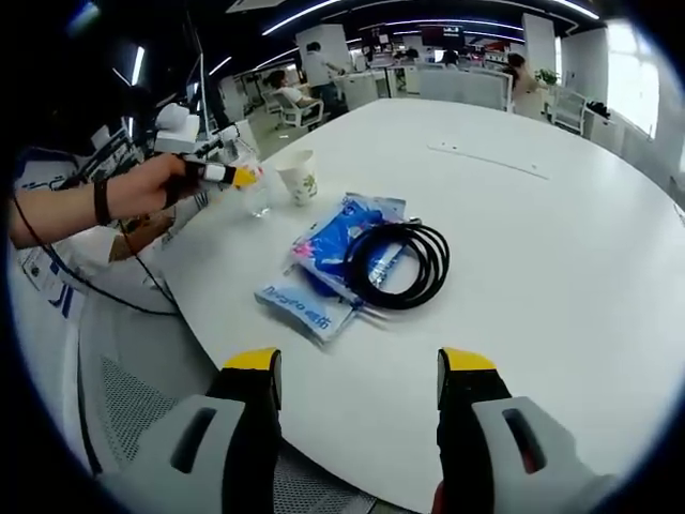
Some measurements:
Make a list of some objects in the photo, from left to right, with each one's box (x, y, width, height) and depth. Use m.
clear plastic bottle: [244, 164, 27, 53]; 0.363 m
white office chair: [272, 91, 51, 36]; 2.264 m
white paper cup: [274, 150, 44, 56]; 0.330 m
blue plastic package: [291, 194, 114, 109]; 0.274 m
black coiled cable: [345, 223, 105, 86]; 0.247 m
white office chair: [420, 70, 91, 40]; 0.731 m

